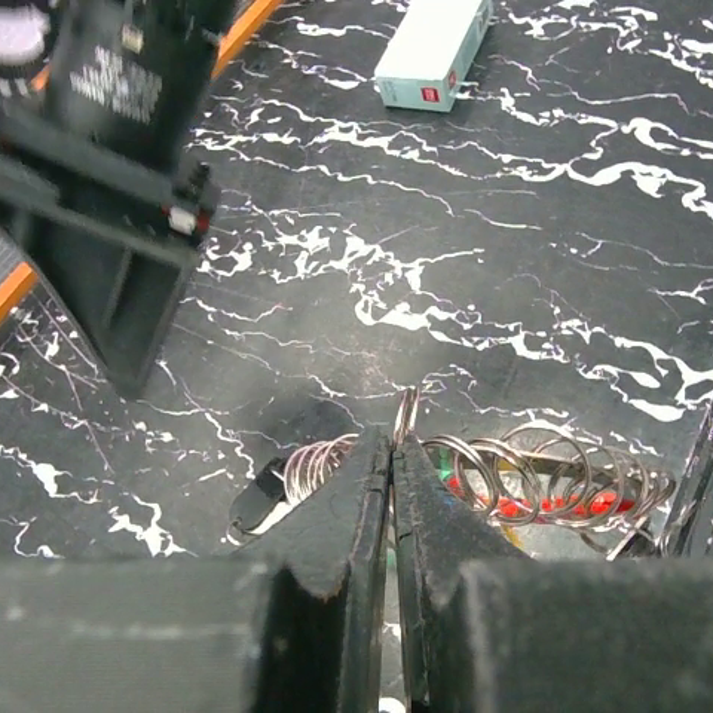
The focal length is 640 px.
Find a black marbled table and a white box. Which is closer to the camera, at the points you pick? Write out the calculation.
Black marbled table: pixel (554, 223), depth ≈ 41.2 cm
White box: pixel (431, 52), depth ≈ 47.5 cm
Compare the depths: 41.2 < 47.5
Closer: black marbled table
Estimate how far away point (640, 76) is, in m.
0.455
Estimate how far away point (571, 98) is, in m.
0.460
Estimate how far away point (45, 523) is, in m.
0.393
